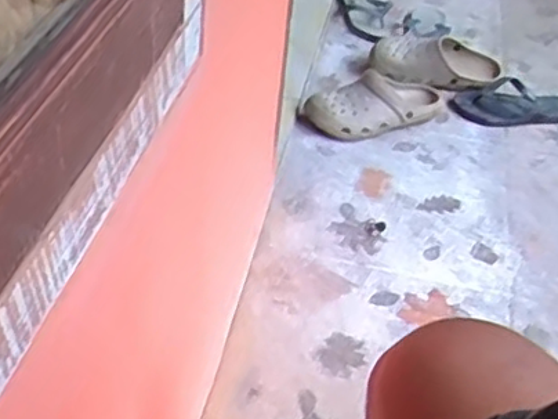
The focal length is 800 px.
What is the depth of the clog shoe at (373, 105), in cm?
158.2
